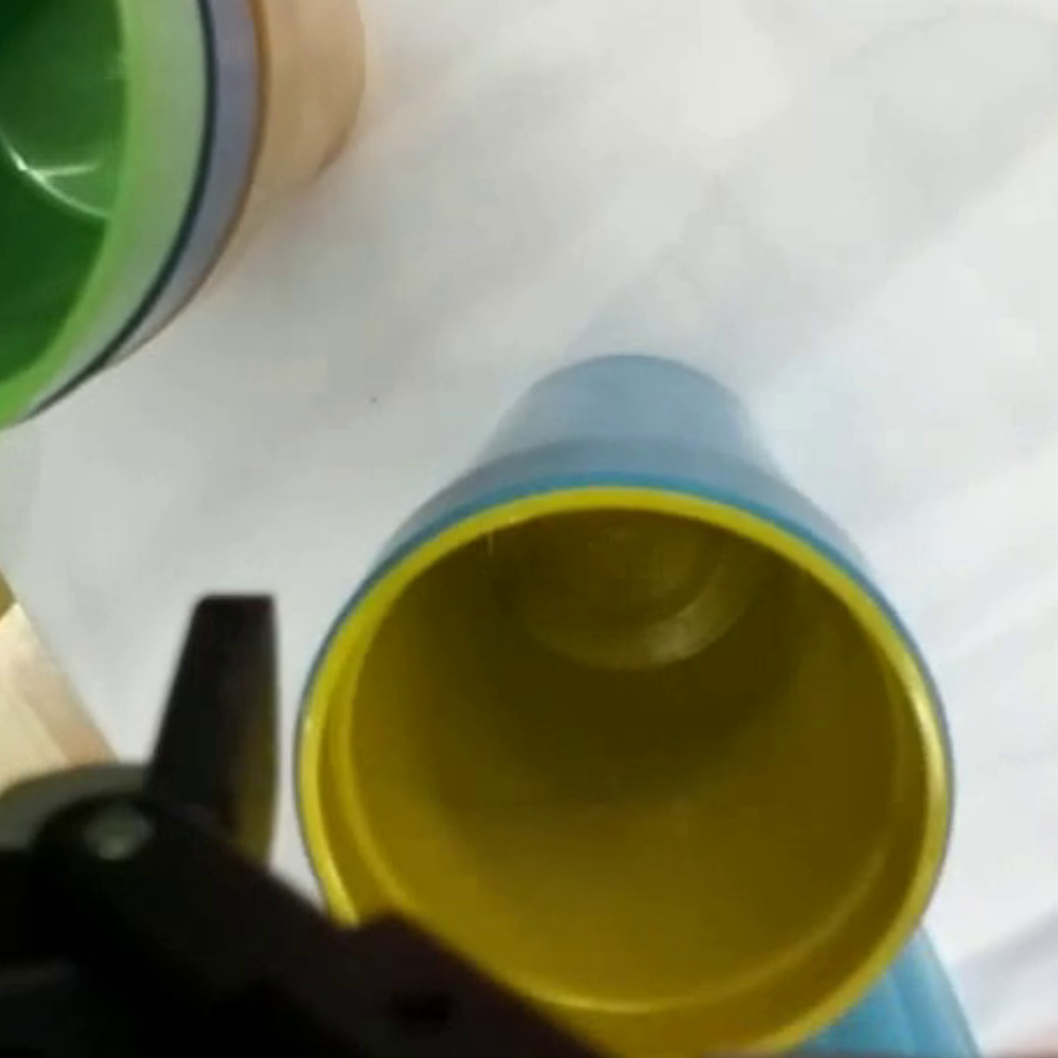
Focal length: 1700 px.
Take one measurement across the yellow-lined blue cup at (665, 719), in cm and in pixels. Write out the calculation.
True size ~ 8.4 cm
Edges: (376, 567), (937, 863)
Size in the image = sqrt((937 - 376)**2 + (863 - 567)**2) = 634 px
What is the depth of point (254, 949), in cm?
9.7
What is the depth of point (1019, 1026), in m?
0.40
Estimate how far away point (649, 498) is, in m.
0.22
